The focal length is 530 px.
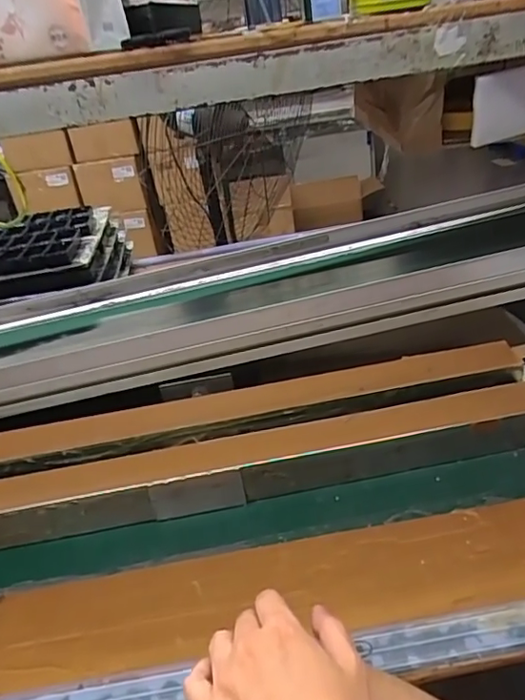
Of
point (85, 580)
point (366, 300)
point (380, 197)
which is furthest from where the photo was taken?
point (380, 197)

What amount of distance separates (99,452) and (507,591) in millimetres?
438

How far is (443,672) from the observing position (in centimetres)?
40.9

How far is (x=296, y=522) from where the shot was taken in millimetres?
542

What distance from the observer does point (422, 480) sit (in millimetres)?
562

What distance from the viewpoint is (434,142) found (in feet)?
1.851

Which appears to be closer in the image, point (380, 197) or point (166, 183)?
point (166, 183)

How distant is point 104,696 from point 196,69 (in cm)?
53.0

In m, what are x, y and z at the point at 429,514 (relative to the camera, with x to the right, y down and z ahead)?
(0.163, 0.160, 0.522)

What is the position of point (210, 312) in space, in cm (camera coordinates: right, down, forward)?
(-7.3, -5.3, 74.2)

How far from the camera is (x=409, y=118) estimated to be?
0.540 metres

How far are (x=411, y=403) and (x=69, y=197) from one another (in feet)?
7.319

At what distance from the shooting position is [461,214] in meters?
0.785

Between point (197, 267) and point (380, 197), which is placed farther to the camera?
point (380, 197)

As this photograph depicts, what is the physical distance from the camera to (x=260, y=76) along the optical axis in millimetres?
473

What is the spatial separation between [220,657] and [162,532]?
231mm

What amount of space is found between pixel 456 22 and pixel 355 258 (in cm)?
36.8

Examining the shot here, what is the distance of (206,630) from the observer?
47.3 centimetres

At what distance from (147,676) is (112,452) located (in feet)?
0.806

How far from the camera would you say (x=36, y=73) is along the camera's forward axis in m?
0.509

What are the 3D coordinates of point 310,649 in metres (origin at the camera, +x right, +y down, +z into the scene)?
(0.028, 0.175, 0.321)

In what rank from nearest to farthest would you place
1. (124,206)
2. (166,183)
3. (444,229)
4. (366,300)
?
(366,300)
(444,229)
(166,183)
(124,206)

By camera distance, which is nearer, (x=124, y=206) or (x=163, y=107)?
(x=163, y=107)
